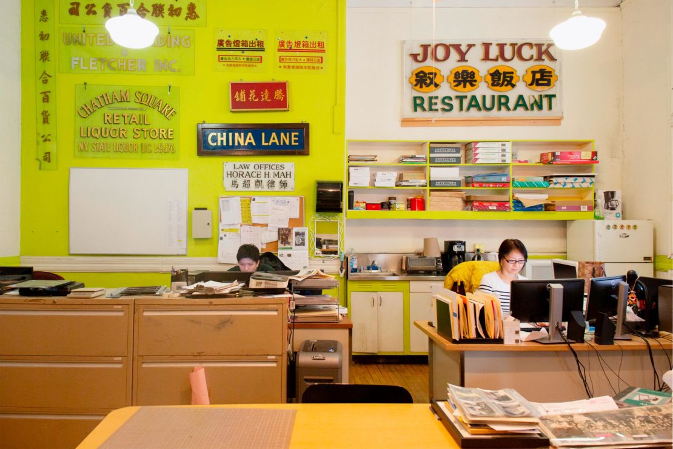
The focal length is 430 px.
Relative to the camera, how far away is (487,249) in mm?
5586

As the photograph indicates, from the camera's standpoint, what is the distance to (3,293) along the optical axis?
95.7 inches

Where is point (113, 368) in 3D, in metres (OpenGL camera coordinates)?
(-1.18, -0.77, -2.29)

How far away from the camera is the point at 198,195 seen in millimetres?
4590

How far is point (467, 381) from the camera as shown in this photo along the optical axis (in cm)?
251

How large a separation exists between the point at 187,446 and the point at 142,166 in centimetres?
388

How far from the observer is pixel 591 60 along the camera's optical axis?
559 centimetres

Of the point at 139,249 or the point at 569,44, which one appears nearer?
the point at 569,44

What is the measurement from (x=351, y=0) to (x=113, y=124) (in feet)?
10.5

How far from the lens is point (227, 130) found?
4570 millimetres

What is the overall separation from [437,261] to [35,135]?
4.65 m

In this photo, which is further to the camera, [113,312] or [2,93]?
[2,93]

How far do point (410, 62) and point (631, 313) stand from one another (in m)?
3.88

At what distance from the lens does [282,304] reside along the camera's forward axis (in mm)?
2346

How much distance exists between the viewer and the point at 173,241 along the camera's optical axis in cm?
457

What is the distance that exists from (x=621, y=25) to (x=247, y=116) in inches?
194

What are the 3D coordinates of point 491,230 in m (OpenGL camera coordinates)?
(2.01, -0.07, -5.59)

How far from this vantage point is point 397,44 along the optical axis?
5.57 meters

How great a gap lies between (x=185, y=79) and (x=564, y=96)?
15.3 feet

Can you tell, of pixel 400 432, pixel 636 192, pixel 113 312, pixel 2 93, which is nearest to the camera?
pixel 400 432

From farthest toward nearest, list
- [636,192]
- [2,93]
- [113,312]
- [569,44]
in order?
1. [636,192]
2. [2,93]
3. [569,44]
4. [113,312]

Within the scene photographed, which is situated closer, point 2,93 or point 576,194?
point 2,93

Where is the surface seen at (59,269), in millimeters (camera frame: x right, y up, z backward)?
(-2913, -475, -4539)
